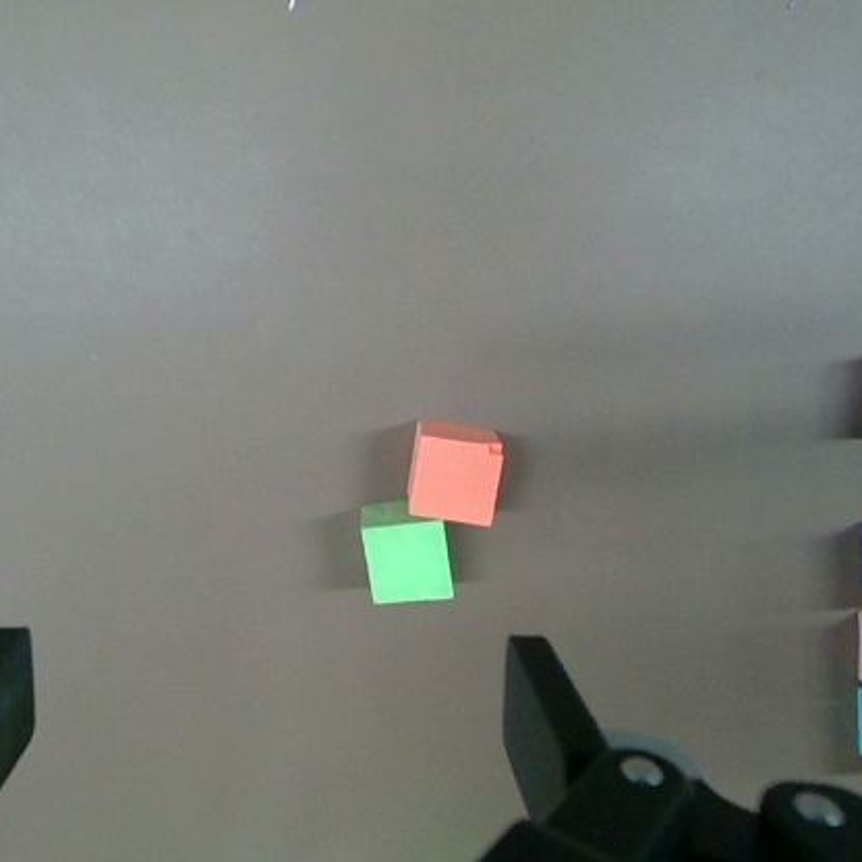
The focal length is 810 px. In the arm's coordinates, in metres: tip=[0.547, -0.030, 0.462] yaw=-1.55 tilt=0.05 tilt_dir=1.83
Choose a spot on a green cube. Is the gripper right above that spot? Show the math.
Green cube: at (405, 546)
Spot straight below the gripper: (340, 392)
Offset right in the picture ≈ 0.048 m
Offset up in the picture ≈ -0.107 m
Picture right, in the arm's axes = (cos(yaw), sin(yaw)) = (cos(-1.55), sin(-1.55)) = (0.021, -1.000)
Picture up, in the arm's axes = (-sin(yaw), cos(yaw)) = (1.000, 0.021)
Move = offset right × picture right + offset up × picture up = 0.048 × (0.021, -1.000) + (-0.107) × (1.000, 0.021) = (-0.106, -0.050) m
Target = tip + move = (0.547, -0.030) + (-0.106, -0.050) = (0.441, -0.080) m
Length of the move = √((-0.106)² + (-0.050)²) = 0.117 m
Lined up (within 0.02 m)? 0.117 ≥ 0.02, so no
